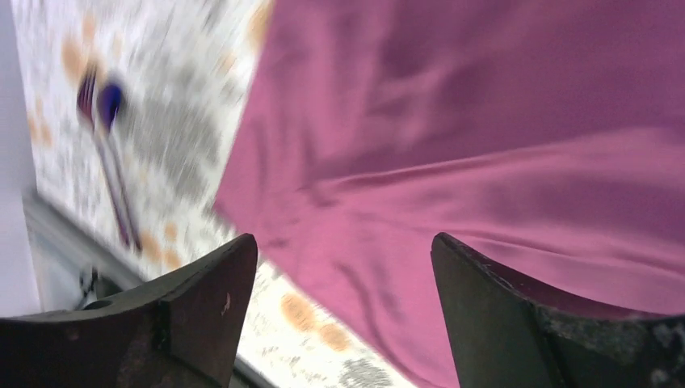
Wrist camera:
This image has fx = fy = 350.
The distance between the camera and the cloth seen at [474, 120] comes out to 20 cm.
To grasp the cloth, the jaws have to slide right.
